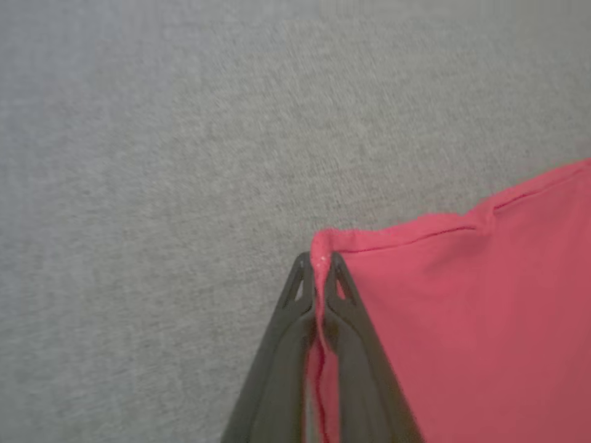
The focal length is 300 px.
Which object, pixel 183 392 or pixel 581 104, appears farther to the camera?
pixel 581 104

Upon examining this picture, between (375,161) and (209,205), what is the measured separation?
0.249ft

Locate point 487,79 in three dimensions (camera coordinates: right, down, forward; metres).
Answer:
(0.108, -0.080, 0.162)

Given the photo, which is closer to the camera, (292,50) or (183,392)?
(183,392)

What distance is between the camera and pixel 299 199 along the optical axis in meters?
0.129

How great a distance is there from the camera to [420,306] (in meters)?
0.115

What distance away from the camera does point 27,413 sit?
99 mm

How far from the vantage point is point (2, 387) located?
101 mm

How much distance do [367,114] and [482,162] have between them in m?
0.062

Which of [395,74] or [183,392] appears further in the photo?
[395,74]

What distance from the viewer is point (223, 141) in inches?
5.32

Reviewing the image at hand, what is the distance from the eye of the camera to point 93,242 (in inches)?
4.63

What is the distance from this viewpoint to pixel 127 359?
0.349 feet

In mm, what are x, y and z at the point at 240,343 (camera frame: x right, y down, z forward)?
(-20, 45, 111)

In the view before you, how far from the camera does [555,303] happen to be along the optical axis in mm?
119

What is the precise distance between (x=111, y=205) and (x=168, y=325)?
5.3cm

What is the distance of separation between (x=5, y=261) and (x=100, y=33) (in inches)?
4.50

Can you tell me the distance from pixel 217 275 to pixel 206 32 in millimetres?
124

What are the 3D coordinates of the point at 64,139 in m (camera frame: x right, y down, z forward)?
(-0.096, -0.034, 0.131)

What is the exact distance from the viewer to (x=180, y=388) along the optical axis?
0.344ft

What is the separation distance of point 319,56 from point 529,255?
0.460 ft
